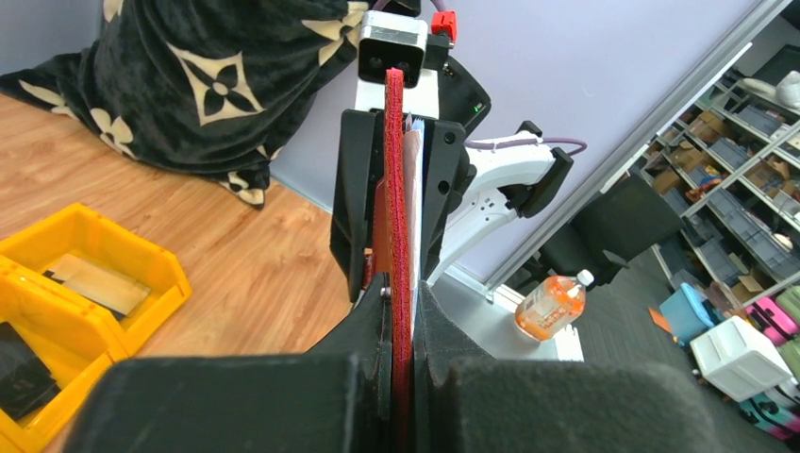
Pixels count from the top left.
the bottle width estimate:
10.7 cm.
object length the bottle:
20.4 cm.
the bottle depth estimate:
90.8 cm.
